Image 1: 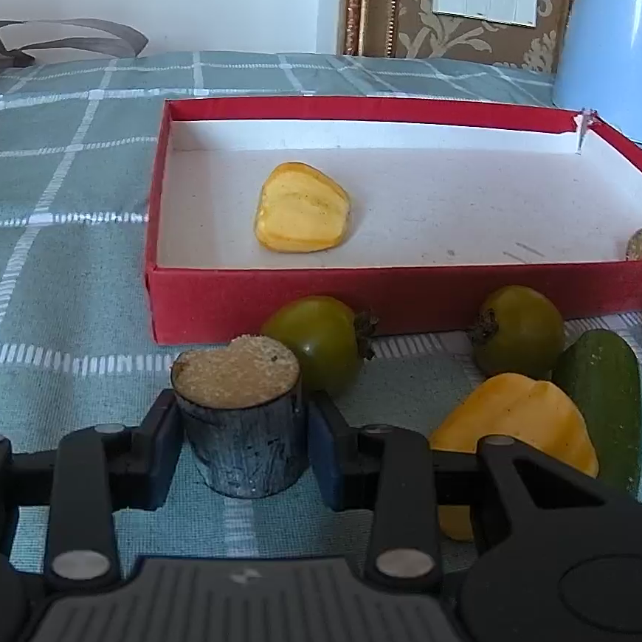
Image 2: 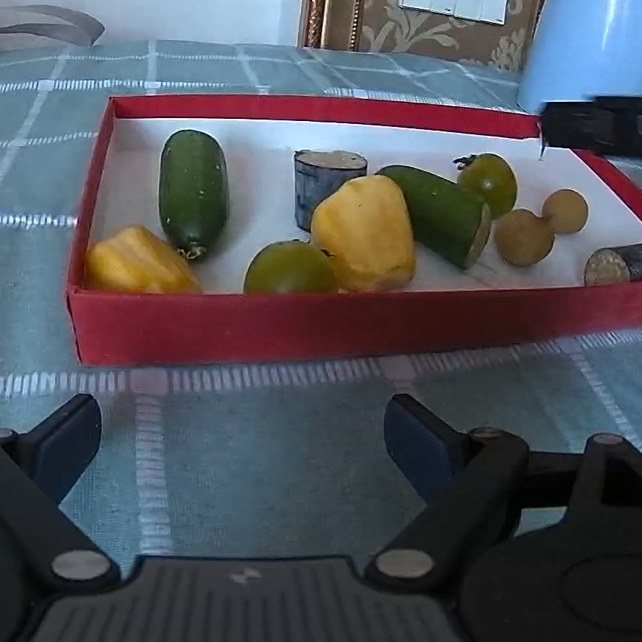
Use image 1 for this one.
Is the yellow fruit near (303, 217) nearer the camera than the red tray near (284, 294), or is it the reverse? The red tray, I think.
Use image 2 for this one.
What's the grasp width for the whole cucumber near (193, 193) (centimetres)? The whole cucumber near (193, 193): about 3.2 centimetres.
